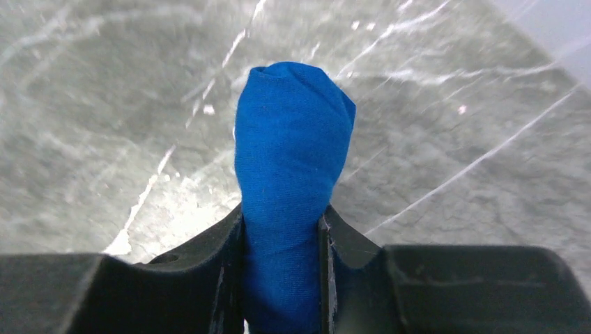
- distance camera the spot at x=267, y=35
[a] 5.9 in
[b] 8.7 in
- [b] 8.7 in
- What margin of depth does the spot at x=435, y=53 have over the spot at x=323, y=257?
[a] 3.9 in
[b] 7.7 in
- [a] 3.9 in
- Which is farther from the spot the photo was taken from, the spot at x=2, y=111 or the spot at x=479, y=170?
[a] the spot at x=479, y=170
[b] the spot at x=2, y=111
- [b] the spot at x=2, y=111
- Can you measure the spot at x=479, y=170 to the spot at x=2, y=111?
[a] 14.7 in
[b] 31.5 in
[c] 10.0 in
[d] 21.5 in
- [a] 14.7 in
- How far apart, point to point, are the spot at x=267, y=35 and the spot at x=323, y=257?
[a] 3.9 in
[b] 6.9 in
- [b] 6.9 in
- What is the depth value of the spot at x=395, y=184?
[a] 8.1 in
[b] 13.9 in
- [a] 8.1 in
